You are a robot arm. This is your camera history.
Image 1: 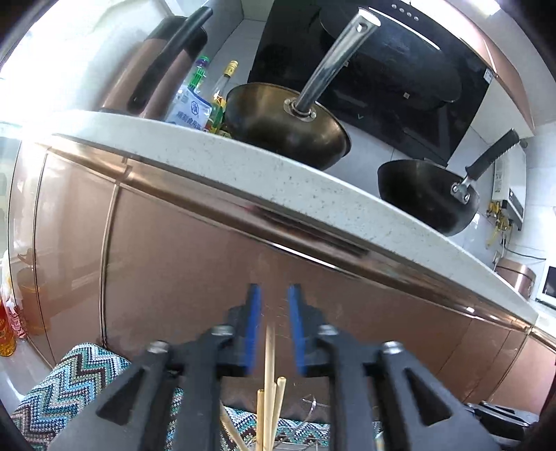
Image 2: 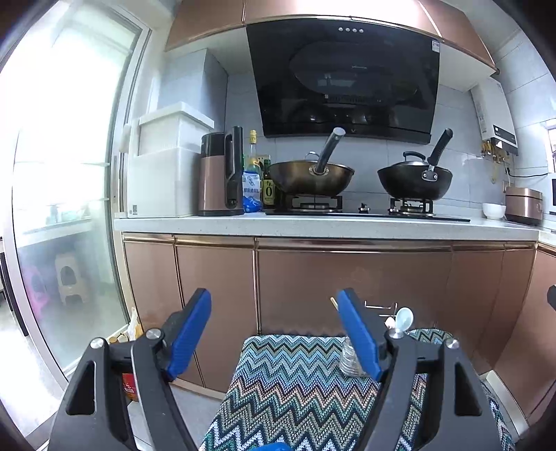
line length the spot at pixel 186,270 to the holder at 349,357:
519 mm
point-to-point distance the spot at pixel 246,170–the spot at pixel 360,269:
604 mm
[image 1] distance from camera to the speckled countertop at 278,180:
197 mm
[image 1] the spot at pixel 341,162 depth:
767 mm
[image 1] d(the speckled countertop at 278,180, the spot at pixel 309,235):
61 mm
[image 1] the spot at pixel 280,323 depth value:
222 mm
